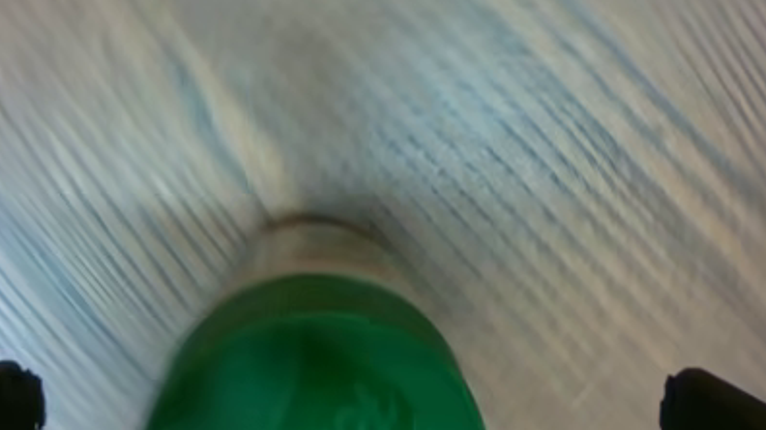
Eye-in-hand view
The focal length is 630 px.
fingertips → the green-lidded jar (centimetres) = 2
